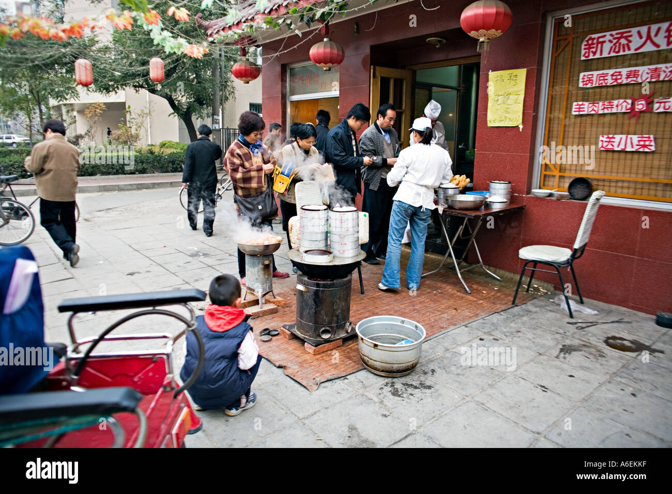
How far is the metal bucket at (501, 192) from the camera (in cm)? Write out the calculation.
Edge pixels: (488, 191), (511, 191)
Physical size ≈ 29.5 cm
Apparent size = 511 − 488 = 23 px
Focal length ≈ 440 px
Depth = focal length × physical size / apparent size = 440 × 29.5 / 23 = 564.3 cm
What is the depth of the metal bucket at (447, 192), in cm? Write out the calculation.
Edge pixels: (437, 192), (459, 192)
Physical size ≈ 29.2 cm
Apparent size = 459 − 437 = 22 px
Depth = focal length × physical size / apparent size = 440 × 29.2 / 22 = 584.0 cm
